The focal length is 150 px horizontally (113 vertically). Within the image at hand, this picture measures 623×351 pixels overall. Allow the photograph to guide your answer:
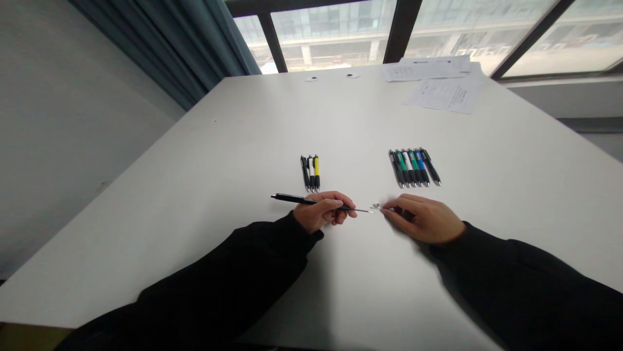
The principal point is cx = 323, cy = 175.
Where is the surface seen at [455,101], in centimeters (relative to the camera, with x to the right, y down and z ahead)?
(44.9, -33.5, 51.7)

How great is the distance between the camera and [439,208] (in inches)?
9.08

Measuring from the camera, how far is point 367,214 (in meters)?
0.304

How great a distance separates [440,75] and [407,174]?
695 mm

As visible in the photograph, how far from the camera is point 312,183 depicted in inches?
13.82

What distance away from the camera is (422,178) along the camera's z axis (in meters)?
0.335

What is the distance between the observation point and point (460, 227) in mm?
222

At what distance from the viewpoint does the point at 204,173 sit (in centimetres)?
39.0

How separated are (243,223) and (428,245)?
0.340m

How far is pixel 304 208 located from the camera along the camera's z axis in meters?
0.236

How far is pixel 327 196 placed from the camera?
25.7 cm

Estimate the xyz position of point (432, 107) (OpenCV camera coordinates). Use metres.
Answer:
(0.367, -0.304, 0.513)

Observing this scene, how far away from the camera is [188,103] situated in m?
1.090

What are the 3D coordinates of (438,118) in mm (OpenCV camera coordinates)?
(366, -242, 485)
